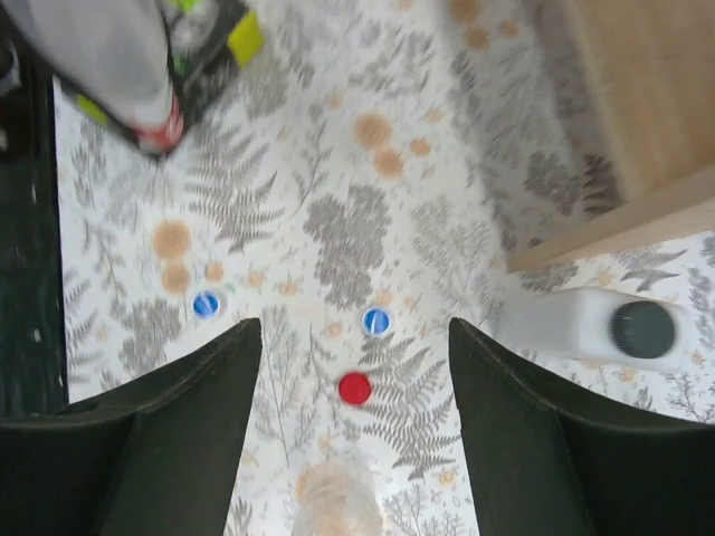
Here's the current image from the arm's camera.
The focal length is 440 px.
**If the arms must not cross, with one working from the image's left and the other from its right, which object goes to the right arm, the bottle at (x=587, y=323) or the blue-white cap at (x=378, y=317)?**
the bottle

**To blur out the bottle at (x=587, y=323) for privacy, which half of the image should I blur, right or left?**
right

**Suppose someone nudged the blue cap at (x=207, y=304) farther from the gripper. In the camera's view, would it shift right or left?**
left

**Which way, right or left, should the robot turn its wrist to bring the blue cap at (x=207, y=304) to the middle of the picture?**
left

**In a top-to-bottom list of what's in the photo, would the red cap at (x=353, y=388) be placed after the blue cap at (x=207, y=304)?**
yes

